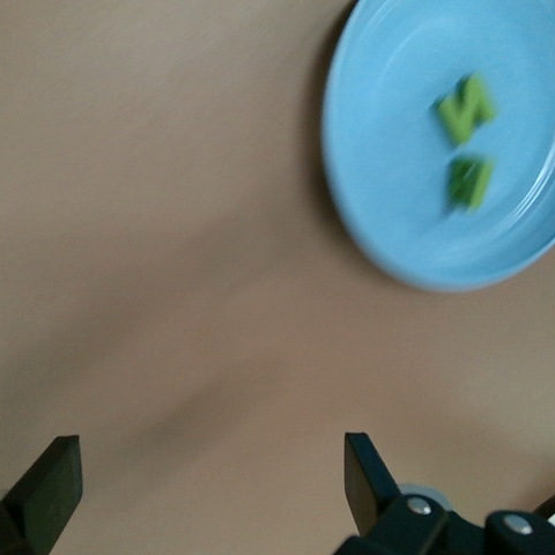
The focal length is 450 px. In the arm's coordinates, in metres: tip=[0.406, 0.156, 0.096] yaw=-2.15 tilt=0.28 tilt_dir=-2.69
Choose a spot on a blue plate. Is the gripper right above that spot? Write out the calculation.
Blue plate: pixel (538, 52)
Spot straight below the gripper: (179, 338)
Error right in the image ≈ 0.223 m
Error up in the image ≈ 0.163 m
Image right, in the arm's axes = (cos(yaw), sin(yaw)) = (cos(-2.15), sin(-2.15)) = (-0.547, -0.837)
Image up, in the arm's axes = (-sin(yaw), cos(yaw)) = (0.837, -0.547)
Move = error right × image right + error up × image up = 0.223 × (-0.547, -0.837) + 0.163 × (0.837, -0.547) = (0.014, -0.276) m
Target = tip + move = (0.406, 0.156) + (0.014, -0.276) = (0.420, -0.120) m
Length of the move = √(0.014² + (-0.276)²) = 0.276 m
Lined up (within 0.02 m)? 0.276 ≥ 0.02, so no
